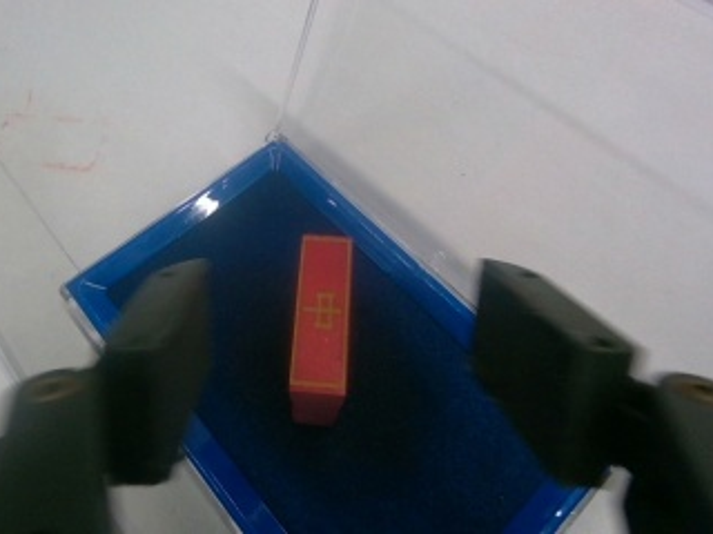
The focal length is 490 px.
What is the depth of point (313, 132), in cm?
18.6
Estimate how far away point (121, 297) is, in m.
0.14
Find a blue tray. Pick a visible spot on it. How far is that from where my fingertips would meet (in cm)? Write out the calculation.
Where the fingertips would meet: at (336, 294), depth ≈ 11.2 cm
Blue tray: at (422, 466), depth ≈ 12.0 cm
Forward = object depth - fingertip depth = 12.0 - 11.2 = 0.8 cm
Right of the fingertips ≈ 2.2 cm
Down from the fingertips ≈ 4.3 cm
Straight-line distance = sqrt(forward^2 + right^2 + down^2) = sqrt(0.8^2 + 2.2^2 + 4.3^2) = 4.9 cm
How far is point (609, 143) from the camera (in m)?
0.18
